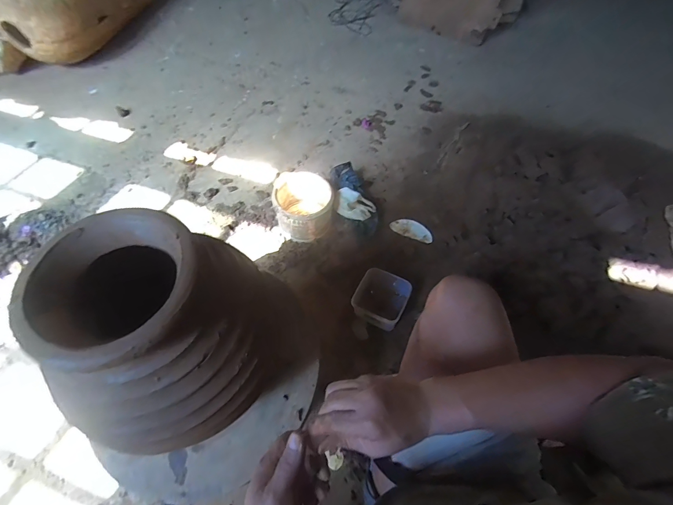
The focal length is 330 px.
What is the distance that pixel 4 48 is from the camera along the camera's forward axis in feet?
4.491

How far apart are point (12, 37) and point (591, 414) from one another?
2.047m

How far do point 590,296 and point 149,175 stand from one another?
1372 millimetres

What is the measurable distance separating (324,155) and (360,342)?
71.1cm

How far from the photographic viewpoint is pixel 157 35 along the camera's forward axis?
159.2 cm

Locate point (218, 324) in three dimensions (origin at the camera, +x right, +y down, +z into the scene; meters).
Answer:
(-0.128, 0.078, 0.358)

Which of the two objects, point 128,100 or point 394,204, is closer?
point 394,204

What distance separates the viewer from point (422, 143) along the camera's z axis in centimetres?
123.1

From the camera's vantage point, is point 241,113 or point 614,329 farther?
point 241,113

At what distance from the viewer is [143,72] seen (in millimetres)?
1456

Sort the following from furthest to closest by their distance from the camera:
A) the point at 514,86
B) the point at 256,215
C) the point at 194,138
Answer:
the point at 514,86 → the point at 194,138 → the point at 256,215

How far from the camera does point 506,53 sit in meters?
1.573

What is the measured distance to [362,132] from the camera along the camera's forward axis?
130.6 centimetres

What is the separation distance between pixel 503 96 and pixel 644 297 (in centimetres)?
99.2

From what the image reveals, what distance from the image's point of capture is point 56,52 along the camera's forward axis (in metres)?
1.343

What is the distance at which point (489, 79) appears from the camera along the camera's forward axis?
4.866ft

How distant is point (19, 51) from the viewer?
54.59 inches

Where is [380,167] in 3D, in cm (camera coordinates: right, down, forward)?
(16.1, -31.2, 121.3)

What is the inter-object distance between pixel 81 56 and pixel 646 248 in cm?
220.9

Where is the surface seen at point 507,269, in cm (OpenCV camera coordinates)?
(46.4, 4.6, 89.3)

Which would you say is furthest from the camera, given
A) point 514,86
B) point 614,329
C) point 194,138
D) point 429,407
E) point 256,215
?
point 514,86

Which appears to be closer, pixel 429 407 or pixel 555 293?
pixel 429 407

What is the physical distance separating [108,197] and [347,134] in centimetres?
87.8
